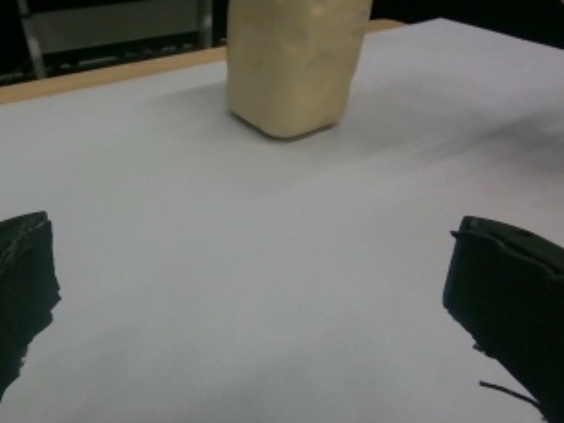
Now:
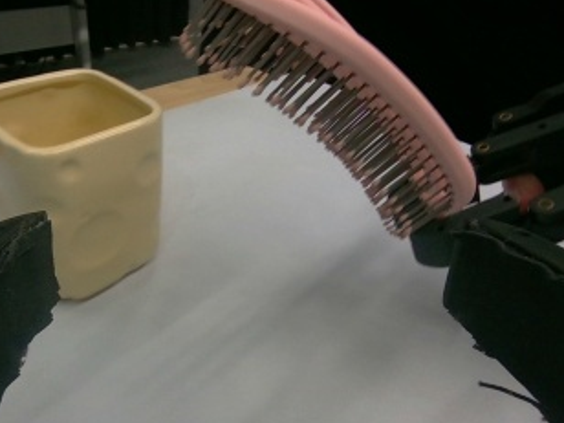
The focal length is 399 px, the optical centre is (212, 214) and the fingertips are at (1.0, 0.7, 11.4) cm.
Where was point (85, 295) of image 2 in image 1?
[292, 134]
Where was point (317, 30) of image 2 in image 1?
out of view
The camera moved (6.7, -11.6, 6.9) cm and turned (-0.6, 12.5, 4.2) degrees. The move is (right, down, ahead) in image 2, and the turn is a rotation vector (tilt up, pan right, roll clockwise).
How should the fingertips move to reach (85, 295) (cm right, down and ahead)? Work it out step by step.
In image 1: (292, 134)
Lens distortion: small
Without the rotation = (292, 134) rotated by (0.6, -12.5, -4.2) degrees = (198, 129)
Parallax in y = 129 − 295 = -166 px
Pixels from centre = 129 − 214 = -85 px
Depth = (focal length × move down − pixels from centre × move ahead) / parallax = (399 × (-11.6) − (-85) × 6.9) / (-166) = (-4628.4 − (-586.5)) / (-166) = -4041.9 / (-166) = 24.3 cm
Right of the camera = (x − centre x) × depth / focal length = (85 − 212) × 24.3 / 399 = -7.7 cm
Down from the camera = (y − centre y) × depth / focal length = (295 − 214) × 24.3 / 399 = 4.9 cm
From the fingertips = (right, down, depth) − fingertips = (-7.7, 4.9, 24.3) − (1.0, 0.7, 11.4) = (-8.7, 4.2, 12.9) cm
Would the fingertips close on that exact spot? no
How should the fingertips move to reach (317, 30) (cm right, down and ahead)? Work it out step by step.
In image 1: out of view, so can't triangulate
Depth ≈ 10.5 cm
Right of the camera = (x − centre x) × depth / focal length = (317 − 212) × 10.5 / 399 = 2.8 cm
Down from the camera = (y − centre y) × depth / focal length = (30 − 214) × 10.5 / 399 = -4.8 cm
From the fingertips = (right, down, depth) − fingertips = (2.8, -4.8, 10.5) − (1.0, 0.7, 11.4) = (1.8, -5.5, -0.9) cm
Would the fingertips close on that exact spot? no
